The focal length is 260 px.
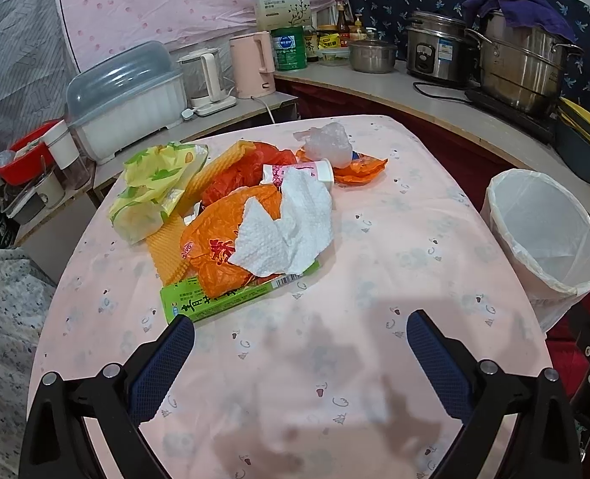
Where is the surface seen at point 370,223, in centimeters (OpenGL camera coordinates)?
(9.4, 2.0, -31.2)

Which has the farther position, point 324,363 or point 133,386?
point 324,363

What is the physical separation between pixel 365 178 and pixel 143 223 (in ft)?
1.023

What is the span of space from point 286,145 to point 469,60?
0.748 meters

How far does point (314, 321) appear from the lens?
236mm

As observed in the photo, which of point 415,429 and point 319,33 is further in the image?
point 319,33

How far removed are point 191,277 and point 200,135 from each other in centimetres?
54.8

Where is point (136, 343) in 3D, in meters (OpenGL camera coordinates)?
(-0.176, -0.116, -0.235)

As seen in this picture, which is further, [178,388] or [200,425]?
[178,388]

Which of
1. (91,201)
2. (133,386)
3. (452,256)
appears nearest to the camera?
(133,386)

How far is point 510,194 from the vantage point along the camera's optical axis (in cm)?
34.7

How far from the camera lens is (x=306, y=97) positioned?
0.826m

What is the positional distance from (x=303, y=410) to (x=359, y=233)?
0.204 metres

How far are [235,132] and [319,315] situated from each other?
0.481 metres

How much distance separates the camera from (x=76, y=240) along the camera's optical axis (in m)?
0.602

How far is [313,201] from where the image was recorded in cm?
26.9

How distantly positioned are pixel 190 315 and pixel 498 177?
0.470m

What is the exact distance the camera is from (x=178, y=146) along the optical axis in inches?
13.78

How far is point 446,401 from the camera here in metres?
0.065

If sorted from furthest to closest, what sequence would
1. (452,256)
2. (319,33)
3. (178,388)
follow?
(319,33) → (452,256) → (178,388)

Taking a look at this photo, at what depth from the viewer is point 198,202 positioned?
33.2cm

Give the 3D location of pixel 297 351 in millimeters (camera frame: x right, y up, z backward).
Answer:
(2, -99, -217)

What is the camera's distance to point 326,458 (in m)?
0.148
